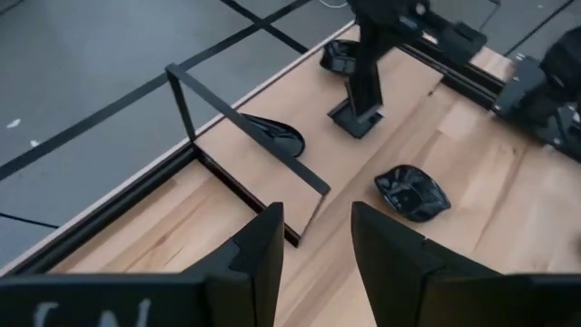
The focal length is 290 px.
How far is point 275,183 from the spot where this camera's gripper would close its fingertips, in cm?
27.5

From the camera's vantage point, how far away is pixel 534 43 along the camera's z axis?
213.6 centimetres

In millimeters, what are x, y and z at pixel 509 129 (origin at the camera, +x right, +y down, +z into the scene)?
(399, -68, 534)

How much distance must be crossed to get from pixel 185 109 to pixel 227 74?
144.2 cm

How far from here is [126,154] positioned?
1.36 m

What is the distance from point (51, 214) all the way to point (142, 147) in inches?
17.46

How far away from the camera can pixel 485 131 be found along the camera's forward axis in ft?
1.73

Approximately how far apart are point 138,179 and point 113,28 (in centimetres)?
188.6

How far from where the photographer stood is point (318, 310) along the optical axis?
353 millimetres

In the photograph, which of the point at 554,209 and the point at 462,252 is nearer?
the point at 462,252

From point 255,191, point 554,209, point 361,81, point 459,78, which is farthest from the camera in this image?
point 459,78

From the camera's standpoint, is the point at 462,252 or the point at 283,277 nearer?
the point at 283,277

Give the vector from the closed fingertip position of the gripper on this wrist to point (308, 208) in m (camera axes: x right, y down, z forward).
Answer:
(0.009, 0.034, 0.261)

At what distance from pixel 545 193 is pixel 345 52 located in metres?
0.40

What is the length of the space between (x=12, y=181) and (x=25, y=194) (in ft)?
0.33

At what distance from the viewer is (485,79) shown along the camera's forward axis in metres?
0.57

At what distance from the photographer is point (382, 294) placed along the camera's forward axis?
0.08 meters

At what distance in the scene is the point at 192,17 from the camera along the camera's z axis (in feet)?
6.34

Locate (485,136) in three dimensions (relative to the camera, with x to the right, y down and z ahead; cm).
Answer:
(34.4, -5.3, 52.0)

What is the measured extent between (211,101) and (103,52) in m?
1.85

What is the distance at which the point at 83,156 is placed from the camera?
4.381ft

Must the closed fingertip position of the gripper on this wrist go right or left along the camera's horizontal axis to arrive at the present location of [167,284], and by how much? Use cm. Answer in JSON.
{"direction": "left", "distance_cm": 2.5}

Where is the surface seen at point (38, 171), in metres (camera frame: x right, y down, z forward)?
(-1.119, 0.020, 1.280)

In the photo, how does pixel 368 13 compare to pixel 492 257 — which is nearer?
pixel 368 13

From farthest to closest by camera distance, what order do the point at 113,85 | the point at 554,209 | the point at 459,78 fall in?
the point at 113,85 → the point at 459,78 → the point at 554,209

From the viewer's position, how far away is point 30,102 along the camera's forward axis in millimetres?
1461

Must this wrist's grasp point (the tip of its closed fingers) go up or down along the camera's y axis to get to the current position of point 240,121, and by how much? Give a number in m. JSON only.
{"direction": "up", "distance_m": 0.059}
